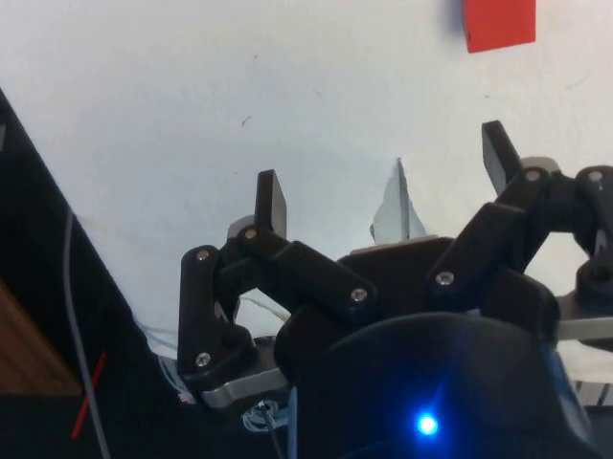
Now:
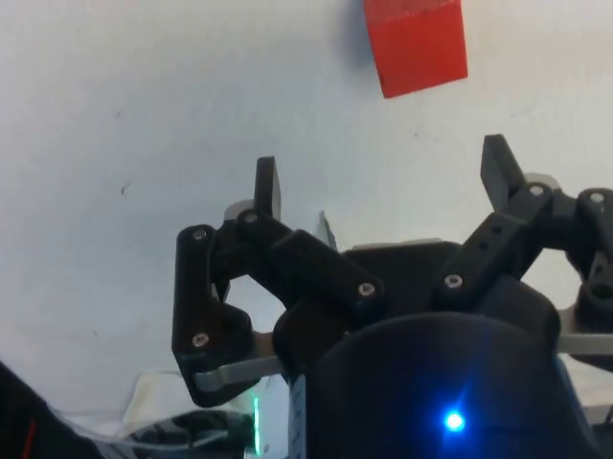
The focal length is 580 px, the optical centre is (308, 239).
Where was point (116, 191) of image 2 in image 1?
[238, 123]
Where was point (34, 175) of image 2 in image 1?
[178, 102]
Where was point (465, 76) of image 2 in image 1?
[534, 40]
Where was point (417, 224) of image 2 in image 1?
[477, 178]
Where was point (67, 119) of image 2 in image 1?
[214, 56]
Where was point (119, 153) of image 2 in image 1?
[247, 89]
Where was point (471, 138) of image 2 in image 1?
[530, 103]
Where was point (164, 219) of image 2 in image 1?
[270, 152]
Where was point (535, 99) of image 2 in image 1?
[588, 73]
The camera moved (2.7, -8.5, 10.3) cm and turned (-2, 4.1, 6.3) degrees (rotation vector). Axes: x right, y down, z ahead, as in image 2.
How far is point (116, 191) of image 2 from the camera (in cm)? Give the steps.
Same point in image 1: (238, 123)
Lens distortion: small
Corrected for the turn = (238, 123) rotated by (2, -4.1, -6.3) degrees = (181, 111)
Disparity in y = 111 - 191 = -80 px
Pixels from centre = 111 - 239 = -128 px
Depth = (focal length * move down - pixels from centre * move ahead) / disparity = (580 * (-8.5) - (-128) * 10.3) / (-80) = (-4930 - (-1318.4)) / (-80) = -3611.6 / (-80) = 45.1 cm
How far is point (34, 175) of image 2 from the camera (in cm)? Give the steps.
Same point in image 1: (178, 102)
Lens distortion: small
Corrected for the turn = (178, 102) rotated by (2, -4.1, -6.3) degrees = (116, 95)
Disparity in x = 116 - 34 = 82 px
Pixels from centre = 116 - 308 = -192 px
Depth = (focal length * move right - pixels from centre * move ahead) / disparity = (580 * 2.7 - (-192) * 10.3) / 82 = (1566 - (-1977.6)) / 82 = 3543.6 / 82 = 43.2 cm
